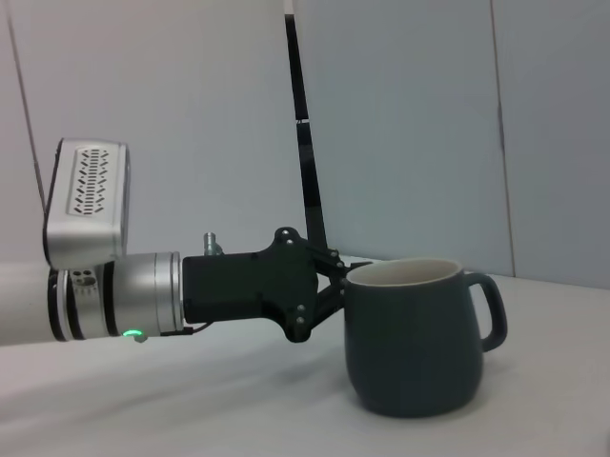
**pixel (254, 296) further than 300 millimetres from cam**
Yes.

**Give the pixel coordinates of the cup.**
(410, 352)

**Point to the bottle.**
Bottle not found.

